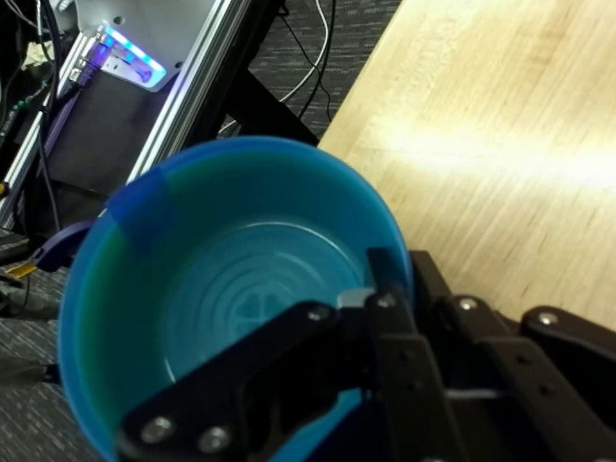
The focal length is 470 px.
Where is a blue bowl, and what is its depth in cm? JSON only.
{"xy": [252, 276], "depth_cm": 19.6}
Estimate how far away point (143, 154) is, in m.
0.48
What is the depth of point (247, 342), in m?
0.11
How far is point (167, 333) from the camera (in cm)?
19.2
